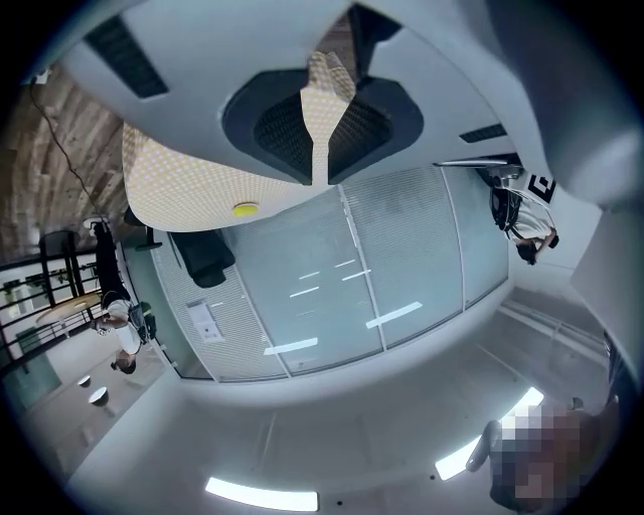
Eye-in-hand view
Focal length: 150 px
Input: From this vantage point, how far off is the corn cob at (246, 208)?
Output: Roughly 0.70 meters.
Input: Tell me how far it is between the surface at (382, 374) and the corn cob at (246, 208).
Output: Roughly 2.12 meters.
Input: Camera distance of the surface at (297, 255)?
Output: Roughly 1.27 meters.
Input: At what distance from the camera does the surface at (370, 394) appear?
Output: Roughly 1.51 meters.
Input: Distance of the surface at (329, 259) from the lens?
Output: Roughly 1.28 meters.
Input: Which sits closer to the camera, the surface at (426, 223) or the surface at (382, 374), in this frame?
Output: The surface at (426, 223).
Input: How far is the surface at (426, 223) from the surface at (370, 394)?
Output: Roughly 2.12 meters.
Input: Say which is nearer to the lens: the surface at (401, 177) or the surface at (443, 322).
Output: The surface at (401, 177).
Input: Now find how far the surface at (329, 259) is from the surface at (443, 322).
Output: Roughly 1.53 meters.
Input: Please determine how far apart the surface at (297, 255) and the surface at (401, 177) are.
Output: Roughly 1.17 meters.
